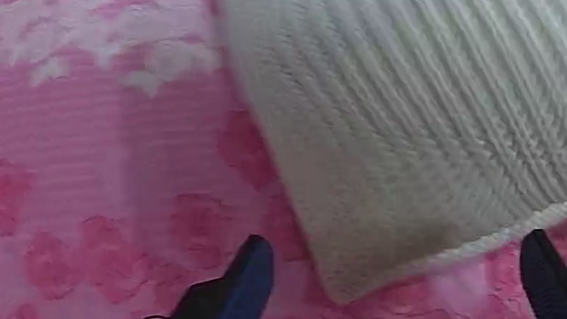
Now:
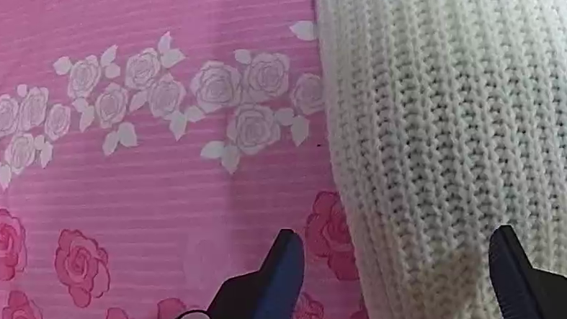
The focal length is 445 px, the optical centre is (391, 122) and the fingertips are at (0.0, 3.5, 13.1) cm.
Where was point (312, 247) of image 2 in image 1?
[225, 159]
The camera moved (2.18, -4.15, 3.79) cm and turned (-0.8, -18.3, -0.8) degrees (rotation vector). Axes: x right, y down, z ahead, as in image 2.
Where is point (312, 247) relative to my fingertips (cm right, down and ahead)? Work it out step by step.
Same point in image 1: (225, 159)
Lens distortion: small
Without the rotation = (225, 159) rotated by (0.8, 18.3, 0.8) degrees = (374, 149)
Disparity in y = 149 - 247 = -98 px
Pixels from centre = 149 - 122 = 27 px
Depth = (focal length · move down - pixels from centre · move ahead) / disparity = (445 · (-4.15) - 27 · 3.79) / (-98) = (-1846.75 - 102.33) / (-98) = -1949.08 / (-98) = 19.9 cm
Right of the camera ≈ -3.7 cm
Down from the camera ≈ 5.8 cm
From the fingertips = (right, down, depth) - fingertips = (-3.7, 5.8, 19.9) - (0.0, 3.5, 13.1) = (-3.7, 2.3, 6.8) cm
Between the fingers? no
